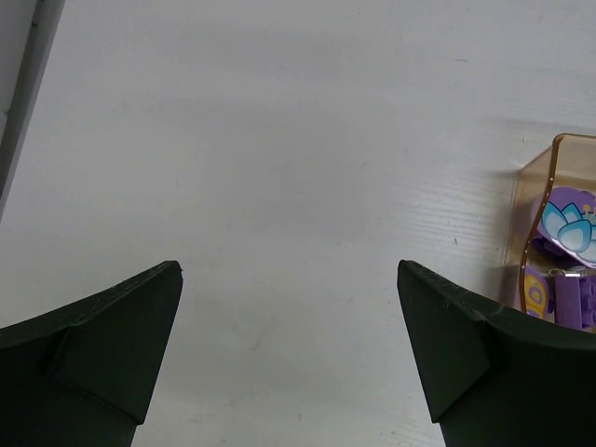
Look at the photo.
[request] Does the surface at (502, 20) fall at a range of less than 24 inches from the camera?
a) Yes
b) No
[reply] a)
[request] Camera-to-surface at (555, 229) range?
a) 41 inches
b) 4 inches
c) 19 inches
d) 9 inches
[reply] d)
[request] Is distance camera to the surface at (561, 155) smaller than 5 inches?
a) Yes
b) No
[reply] b)
